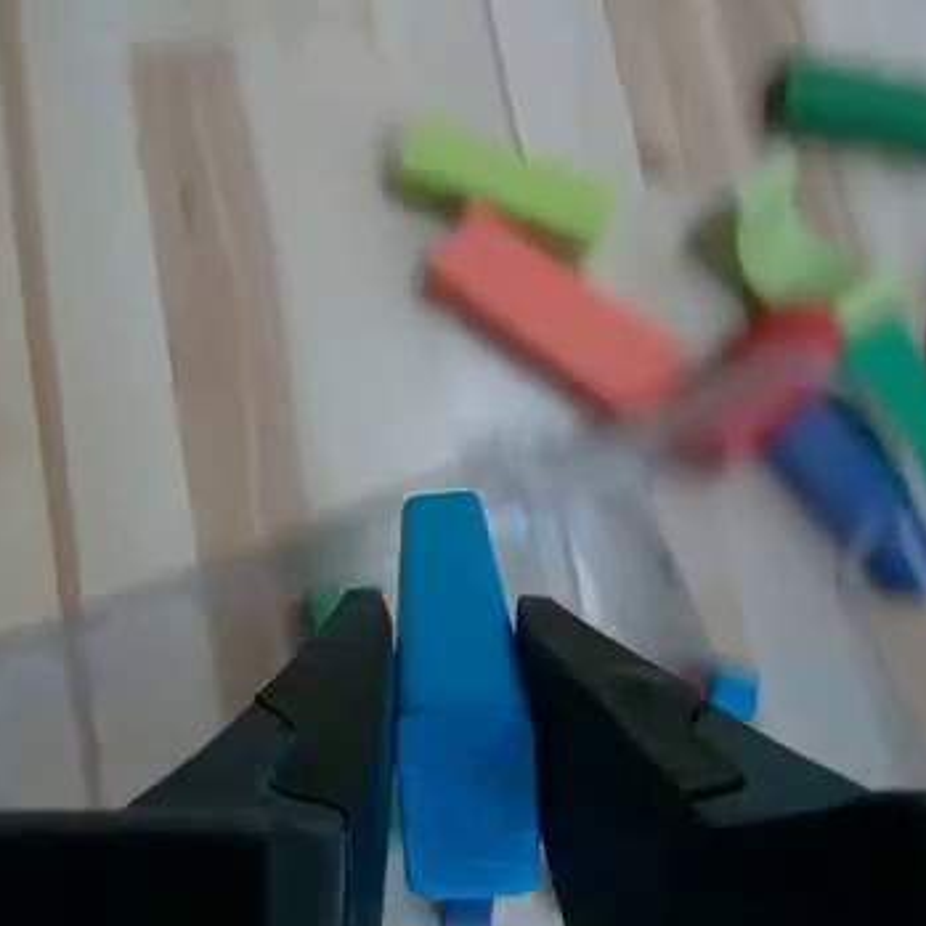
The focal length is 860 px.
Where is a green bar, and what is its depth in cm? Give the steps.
Location: (847, 104)
Opposite edges: (868, 143), (883, 73)
Apparent size = sqrt((883 - 868)**2 + (143 - 73)**2) = 72 px
Actual size ~ 2.7 cm
Depth = focal length * actual size / apparent size = 860 * 2.7 / 72 = 32.2 cm
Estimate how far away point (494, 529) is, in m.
0.28
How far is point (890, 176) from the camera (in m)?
0.33
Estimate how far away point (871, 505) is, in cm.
28.5
